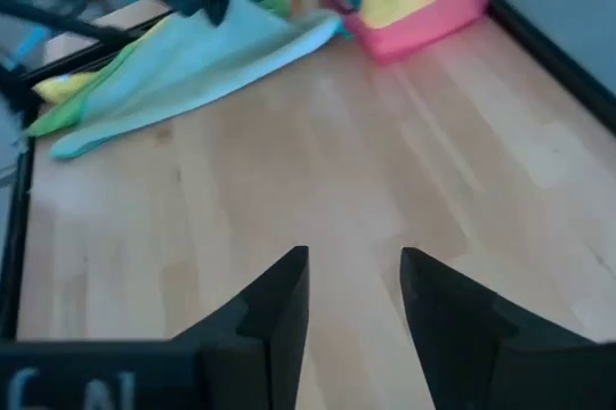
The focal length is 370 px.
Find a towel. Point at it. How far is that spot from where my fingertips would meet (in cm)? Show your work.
Where the fingertips would meet: at (360, 266), depth ≈ 10.9 cm
Towel: at (194, 60), depth ≈ 57.6 cm
Forward = object depth - fingertip depth = 57.6 - 10.9 = 46.7 cm
Right of the fingertips ≈ -21.4 cm
Down from the fingertips ≈ -24.1 cm
Total distance = √(forward² + right² + down²) = √(46.7² + (-21.4)² + (-24.1)²) = 56.7 cm
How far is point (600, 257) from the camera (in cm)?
33.7
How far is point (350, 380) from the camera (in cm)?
33.7
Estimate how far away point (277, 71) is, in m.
0.55
